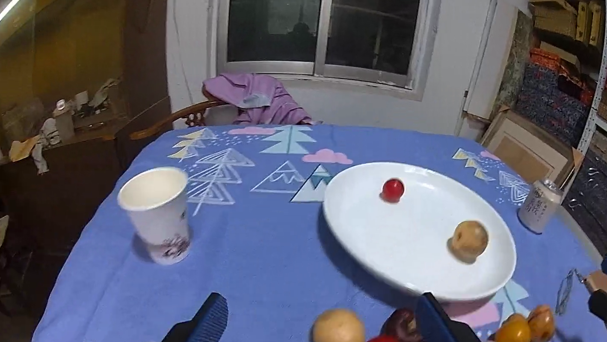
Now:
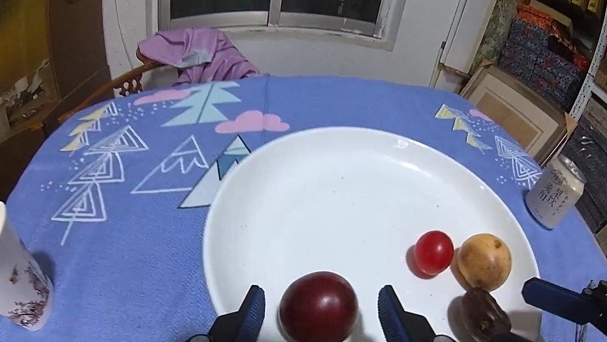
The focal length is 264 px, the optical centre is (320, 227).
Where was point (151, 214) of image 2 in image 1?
[271, 203]
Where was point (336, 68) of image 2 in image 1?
[373, 117]
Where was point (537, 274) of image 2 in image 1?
[513, 246]
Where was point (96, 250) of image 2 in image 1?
[230, 219]
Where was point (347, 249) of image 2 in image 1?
[395, 227]
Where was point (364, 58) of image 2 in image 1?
[397, 108]
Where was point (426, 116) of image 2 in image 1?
[445, 158]
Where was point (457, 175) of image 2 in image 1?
[462, 193]
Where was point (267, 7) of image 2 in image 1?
[313, 59]
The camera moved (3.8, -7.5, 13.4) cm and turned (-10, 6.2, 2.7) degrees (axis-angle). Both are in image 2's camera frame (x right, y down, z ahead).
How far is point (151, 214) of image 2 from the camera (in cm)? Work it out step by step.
In image 1: (271, 203)
Lens distortion: too large to triangulate
Estimated depth ≈ 18.8 cm
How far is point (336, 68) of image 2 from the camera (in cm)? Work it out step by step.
In image 1: (373, 117)
Lens distortion: too large to triangulate
Estimated depth ≈ 110.3 cm
